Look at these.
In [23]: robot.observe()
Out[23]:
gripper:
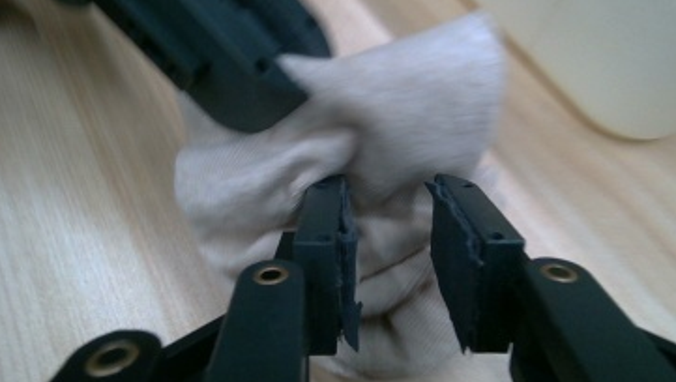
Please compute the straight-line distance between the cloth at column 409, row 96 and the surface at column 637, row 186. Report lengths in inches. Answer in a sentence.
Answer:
The distance is about 4.4 in.
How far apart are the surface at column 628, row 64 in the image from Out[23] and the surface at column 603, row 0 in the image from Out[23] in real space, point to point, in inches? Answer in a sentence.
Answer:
It's about 0.9 in.
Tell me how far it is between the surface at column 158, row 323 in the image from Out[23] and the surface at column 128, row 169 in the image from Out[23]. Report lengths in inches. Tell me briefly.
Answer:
Close to 2.0 in.
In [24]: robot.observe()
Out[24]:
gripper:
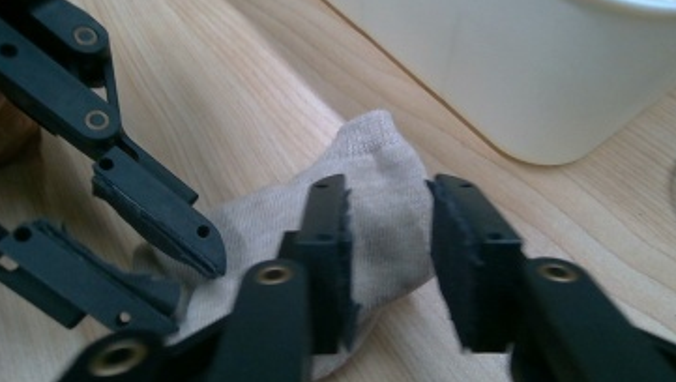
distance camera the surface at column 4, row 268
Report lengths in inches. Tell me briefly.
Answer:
Roughly 3.6 in from the viewpoint.
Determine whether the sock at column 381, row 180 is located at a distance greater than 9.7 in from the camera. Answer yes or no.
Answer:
No.
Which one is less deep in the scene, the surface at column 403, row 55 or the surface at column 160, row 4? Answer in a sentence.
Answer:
The closer one is the surface at column 403, row 55.
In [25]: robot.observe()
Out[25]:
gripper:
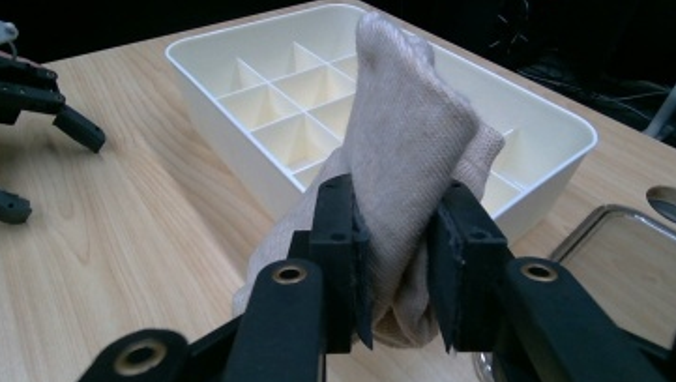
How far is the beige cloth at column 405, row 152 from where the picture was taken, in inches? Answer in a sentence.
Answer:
That's 3.4 in.
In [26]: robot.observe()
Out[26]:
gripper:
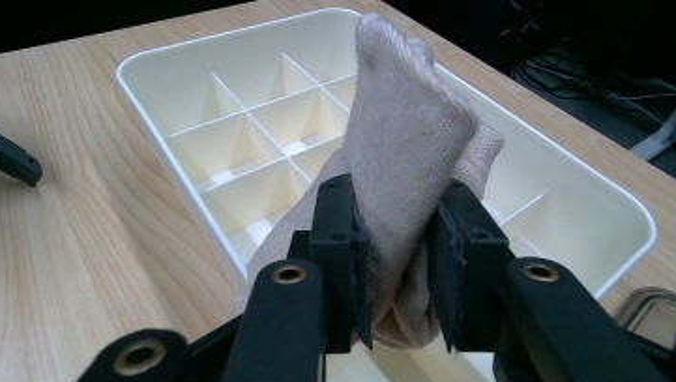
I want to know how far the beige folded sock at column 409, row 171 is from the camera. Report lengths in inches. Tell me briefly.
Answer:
3.4 in from the camera.
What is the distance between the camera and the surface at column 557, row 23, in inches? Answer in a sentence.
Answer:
It's 64.8 in away.
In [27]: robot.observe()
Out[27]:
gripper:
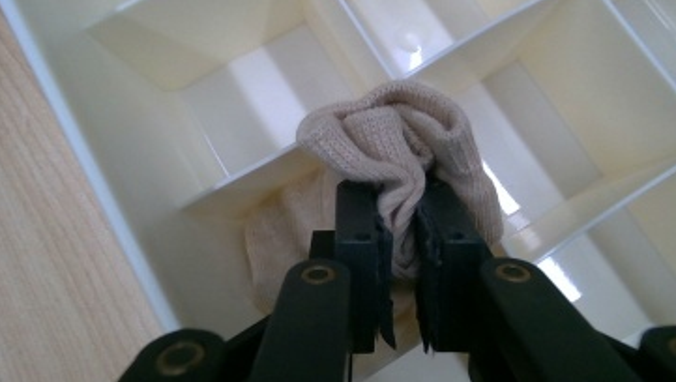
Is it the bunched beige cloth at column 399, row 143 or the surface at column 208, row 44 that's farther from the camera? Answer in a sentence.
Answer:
The surface at column 208, row 44, it's more distant.
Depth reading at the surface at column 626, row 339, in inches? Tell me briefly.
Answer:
Looks like 5.4 in.
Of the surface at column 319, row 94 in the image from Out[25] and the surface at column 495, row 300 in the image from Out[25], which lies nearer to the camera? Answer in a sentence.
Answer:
It looks like the surface at column 495, row 300 in the image from Out[25] is nearer.
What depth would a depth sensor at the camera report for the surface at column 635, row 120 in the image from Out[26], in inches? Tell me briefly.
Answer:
Depth: 56.9 in.
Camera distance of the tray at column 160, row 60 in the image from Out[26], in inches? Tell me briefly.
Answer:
11.4 in.
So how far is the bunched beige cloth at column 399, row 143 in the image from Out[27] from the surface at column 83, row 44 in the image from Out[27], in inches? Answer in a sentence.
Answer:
The distance is about 3.3 in.
